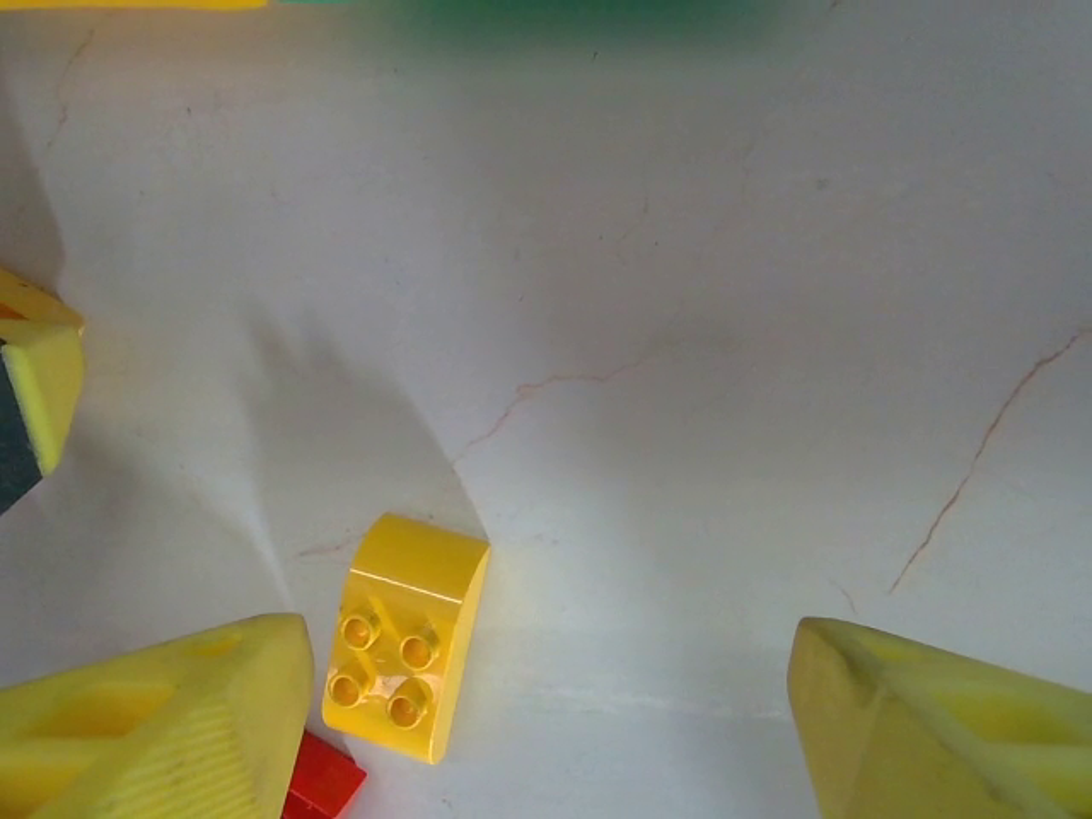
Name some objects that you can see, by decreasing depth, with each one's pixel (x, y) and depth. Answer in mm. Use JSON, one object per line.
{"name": "red toy brick", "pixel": [325, 784], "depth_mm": 181}
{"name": "yellow toy brick", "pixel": [412, 592], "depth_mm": 166}

